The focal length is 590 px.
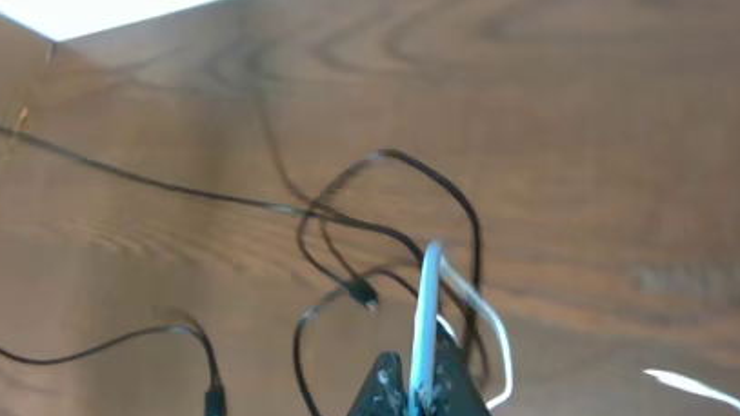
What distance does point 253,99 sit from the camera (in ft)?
2.25

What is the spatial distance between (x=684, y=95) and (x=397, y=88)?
25.3 centimetres

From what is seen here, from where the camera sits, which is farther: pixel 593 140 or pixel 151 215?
pixel 151 215

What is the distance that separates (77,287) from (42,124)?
378 mm

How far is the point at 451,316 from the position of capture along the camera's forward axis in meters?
0.45

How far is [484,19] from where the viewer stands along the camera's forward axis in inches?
20.32

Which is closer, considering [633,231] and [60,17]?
[633,231]

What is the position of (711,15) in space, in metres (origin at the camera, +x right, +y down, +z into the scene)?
(0.240, -0.136, 0.397)

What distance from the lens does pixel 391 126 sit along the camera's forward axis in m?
0.54

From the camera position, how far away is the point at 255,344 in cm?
56.7

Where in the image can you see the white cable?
(426, 306)

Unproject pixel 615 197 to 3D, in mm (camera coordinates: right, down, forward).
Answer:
(171, -8, 401)

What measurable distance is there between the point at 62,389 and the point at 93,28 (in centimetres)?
59.1

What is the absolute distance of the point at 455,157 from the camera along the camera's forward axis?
49.2cm

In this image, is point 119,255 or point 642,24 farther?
point 119,255

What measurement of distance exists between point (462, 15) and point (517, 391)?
330 millimetres

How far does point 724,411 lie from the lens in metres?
0.33

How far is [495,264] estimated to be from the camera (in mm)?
441
